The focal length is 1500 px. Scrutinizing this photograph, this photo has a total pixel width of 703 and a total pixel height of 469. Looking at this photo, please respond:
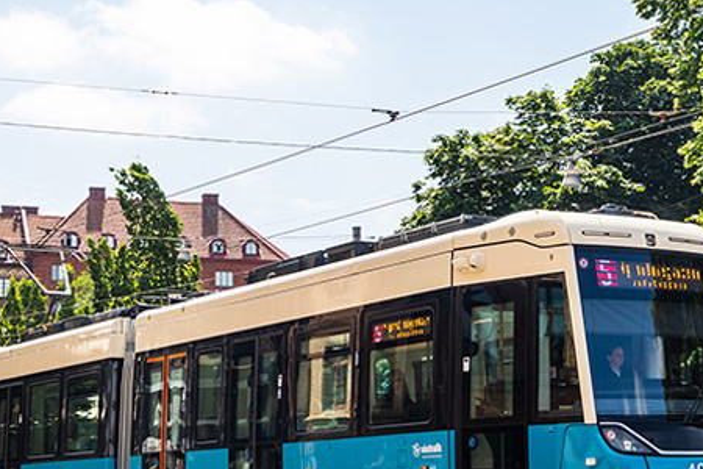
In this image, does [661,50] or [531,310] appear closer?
[531,310]

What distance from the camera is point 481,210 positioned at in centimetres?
4377

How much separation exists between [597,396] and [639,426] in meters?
0.50

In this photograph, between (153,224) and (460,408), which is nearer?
(460,408)

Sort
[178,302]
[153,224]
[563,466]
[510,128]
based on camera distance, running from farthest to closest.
1. [153,224]
2. [510,128]
3. [178,302]
4. [563,466]

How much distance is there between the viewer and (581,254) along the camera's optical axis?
15.0 meters

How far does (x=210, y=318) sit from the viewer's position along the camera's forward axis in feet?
68.0

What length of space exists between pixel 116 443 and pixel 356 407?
22.1 ft

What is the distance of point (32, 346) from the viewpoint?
2607 centimetres

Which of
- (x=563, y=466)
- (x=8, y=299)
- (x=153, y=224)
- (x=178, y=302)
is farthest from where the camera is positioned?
(x=8, y=299)

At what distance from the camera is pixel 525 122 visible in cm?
4632

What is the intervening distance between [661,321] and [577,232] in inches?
49.3

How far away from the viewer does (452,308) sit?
16.0 meters

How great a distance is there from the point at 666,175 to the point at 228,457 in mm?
32526

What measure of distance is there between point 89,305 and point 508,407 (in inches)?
1917

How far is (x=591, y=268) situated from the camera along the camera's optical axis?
49.1 ft

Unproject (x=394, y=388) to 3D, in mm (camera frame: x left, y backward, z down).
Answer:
(-477, -16635, 1709)

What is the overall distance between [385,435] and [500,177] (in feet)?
90.8

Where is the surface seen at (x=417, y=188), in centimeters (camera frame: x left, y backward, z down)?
(-201, -4538, -139)

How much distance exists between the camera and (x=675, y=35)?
39.6 metres

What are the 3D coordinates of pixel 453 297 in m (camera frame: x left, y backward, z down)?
(-1.09, -16.00, 0.68)

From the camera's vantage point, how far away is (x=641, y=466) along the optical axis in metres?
14.0
